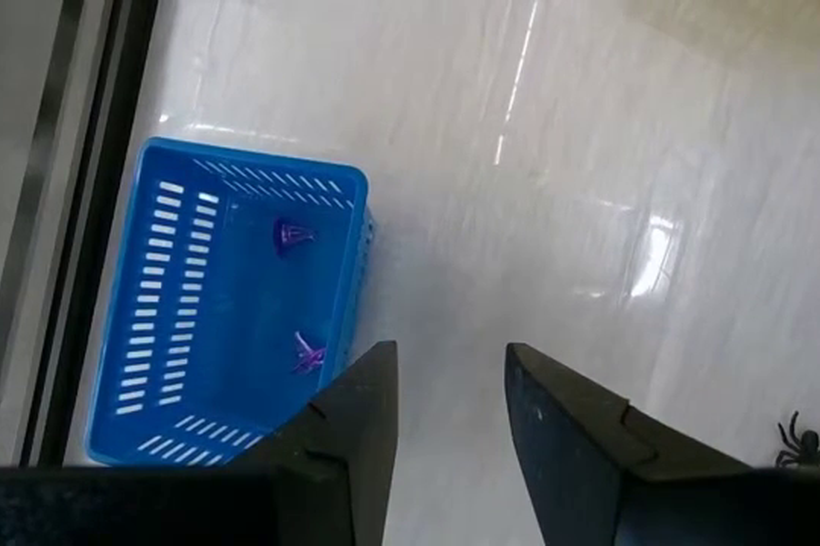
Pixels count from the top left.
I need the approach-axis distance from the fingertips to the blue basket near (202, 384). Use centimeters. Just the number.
14

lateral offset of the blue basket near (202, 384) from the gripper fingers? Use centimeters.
13 left

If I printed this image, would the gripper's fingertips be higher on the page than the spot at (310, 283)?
no

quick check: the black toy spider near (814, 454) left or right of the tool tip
right

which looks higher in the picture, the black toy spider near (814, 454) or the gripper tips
the gripper tips

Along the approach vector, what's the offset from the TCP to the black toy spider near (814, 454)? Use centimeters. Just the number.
7

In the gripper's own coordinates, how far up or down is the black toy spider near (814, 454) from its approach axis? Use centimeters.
9 down

